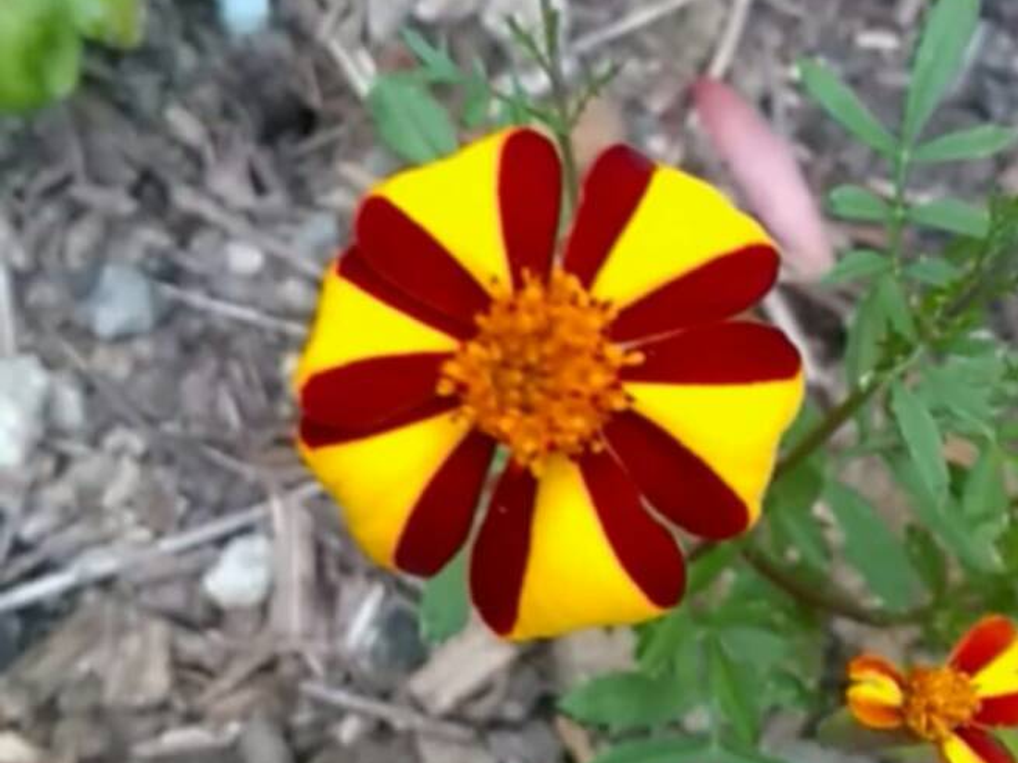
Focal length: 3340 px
What's the distance to point (583,250) from the camera position? (in cm)
Answer:
27.4 cm.
For this image, determine the depth of point (437,257). (in cm)
Answer:
27.2 cm.
How much farther into the scene does point (327,167) lie than the orange flower center at pixel (541,369)? (in cm)
Answer:
12.0 cm.
Where along the depth axis is the plant stem at pixel (826,594), counting from the camera? (in cm)
Answer:
33.5 cm.
Is the marigold flower at pixel (547,381) less than 20 cm from the camera? Reply YES or NO.
Answer:
NO.
Can you tell how far point (776,611) is from the camera? (in cm)
Answer:
33.2 cm.
Find the distance between the plant stem at pixel (826,594) and the marigold flower at pixel (547,381). (in cm)
Answer:
7.2 cm.
